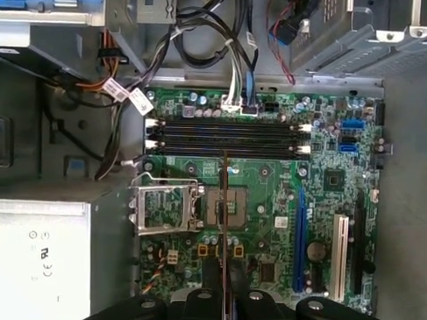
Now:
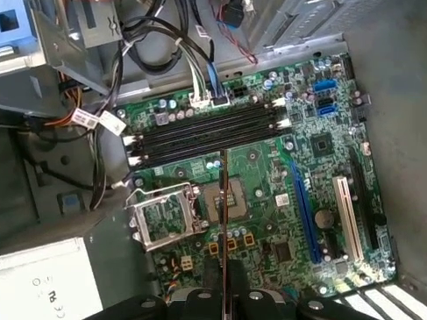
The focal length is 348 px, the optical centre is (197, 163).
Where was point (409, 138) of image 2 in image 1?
[421, 197]
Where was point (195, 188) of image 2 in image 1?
[201, 188]
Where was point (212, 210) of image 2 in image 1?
[211, 213]
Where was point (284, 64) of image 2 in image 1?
[319, 93]
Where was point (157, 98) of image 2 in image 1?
[189, 90]
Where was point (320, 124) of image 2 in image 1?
[337, 160]
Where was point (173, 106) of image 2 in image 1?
[202, 102]
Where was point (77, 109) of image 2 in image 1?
[111, 78]
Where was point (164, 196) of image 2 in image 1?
[169, 187]
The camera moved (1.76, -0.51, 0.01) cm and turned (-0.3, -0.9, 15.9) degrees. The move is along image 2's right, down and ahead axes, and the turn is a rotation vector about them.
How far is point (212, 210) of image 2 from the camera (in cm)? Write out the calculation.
In image 1: (211, 213)
Lens distortion: small
With the camera's turn undone = (211, 213) rotated by (0.3, 0.9, -15.9) degrees = (229, 205)
Disparity in x = 229 - 212 = 17 px
Pixels from centre = 229 - 197 = 32 px
Depth = (focal length * move right - pixels from centre * move ahead) / disparity = (348 * 1.76 - 32 * 0.01) / 17 = (612.48 - 0.32) / 17 = 612.16 / 17 = 36.0 cm
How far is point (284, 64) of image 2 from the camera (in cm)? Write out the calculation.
In image 1: (319, 93)
Lens distortion: small
With the camera's turn undone = (319, 93) rotated by (0.3, 0.9, -15.9) degrees = (301, 59)
Disparity in x = 301 - 284 = 17 px
Pixels from centre = 301 - 197 = 104 px
Depth = (focal length * move right - pixels from centre * move ahead) / disparity = (348 * 1.76 - 104 * 0.01) / 17 = (612.48 - 1.04) / 17 = 611.44 / 17 = 36.0 cm
